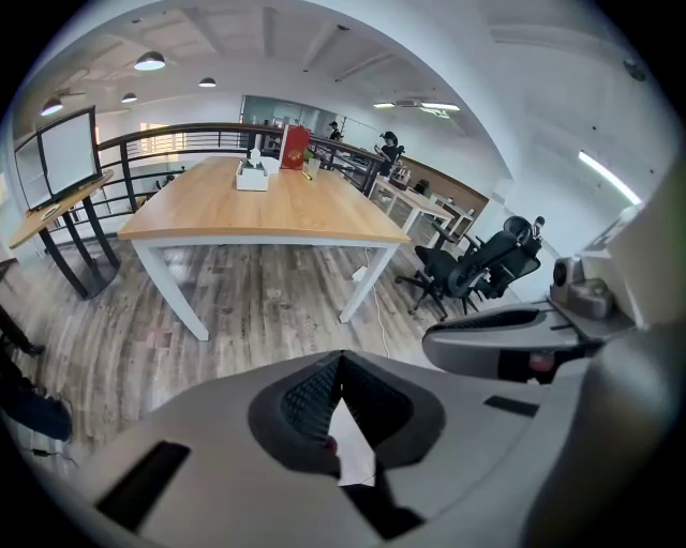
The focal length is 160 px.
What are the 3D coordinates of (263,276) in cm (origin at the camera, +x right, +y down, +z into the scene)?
(-62.9, 2.2, 119.4)

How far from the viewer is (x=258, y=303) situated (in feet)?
3.376

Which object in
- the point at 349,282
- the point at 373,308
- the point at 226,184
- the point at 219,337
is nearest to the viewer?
the point at 226,184

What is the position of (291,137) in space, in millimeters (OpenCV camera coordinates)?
(-307, -805, 760)

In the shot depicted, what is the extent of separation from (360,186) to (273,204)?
66.39 inches

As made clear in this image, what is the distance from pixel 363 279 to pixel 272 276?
2.494 ft

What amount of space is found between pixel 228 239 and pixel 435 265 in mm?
1419

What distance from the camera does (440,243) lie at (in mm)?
1201

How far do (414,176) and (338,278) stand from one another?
18.768ft

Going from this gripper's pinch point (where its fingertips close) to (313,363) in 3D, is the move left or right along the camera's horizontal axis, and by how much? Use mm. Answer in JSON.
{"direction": "left", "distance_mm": 25}

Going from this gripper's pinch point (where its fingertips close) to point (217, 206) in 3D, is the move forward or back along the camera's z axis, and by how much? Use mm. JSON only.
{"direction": "forward", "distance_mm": 292}

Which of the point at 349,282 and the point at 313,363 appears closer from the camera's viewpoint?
the point at 313,363

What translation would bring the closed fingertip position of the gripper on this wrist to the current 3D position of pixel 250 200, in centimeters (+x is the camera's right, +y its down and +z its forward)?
(-32.2, -30.2, 36.6)

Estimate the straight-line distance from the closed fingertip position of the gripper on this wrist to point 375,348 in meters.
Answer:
1.107

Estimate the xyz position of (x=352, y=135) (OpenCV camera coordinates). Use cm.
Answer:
(32.5, -510.8, 486.7)

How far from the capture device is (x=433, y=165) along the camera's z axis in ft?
14.097

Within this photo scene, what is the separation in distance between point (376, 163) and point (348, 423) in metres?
2.239

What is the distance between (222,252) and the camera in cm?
120.8

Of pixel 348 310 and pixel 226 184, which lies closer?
pixel 226 184

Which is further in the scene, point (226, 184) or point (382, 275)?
point (382, 275)

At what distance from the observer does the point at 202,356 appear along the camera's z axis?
0.666 m

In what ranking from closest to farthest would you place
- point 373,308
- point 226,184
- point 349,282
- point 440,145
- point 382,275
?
1. point 226,184
2. point 373,308
3. point 349,282
4. point 382,275
5. point 440,145

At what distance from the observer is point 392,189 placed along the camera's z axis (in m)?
1.786

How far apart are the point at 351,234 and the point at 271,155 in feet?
4.372

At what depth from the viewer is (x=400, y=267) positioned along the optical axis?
77.11 inches

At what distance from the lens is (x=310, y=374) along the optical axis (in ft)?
0.240

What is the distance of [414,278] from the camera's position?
186.1 centimetres
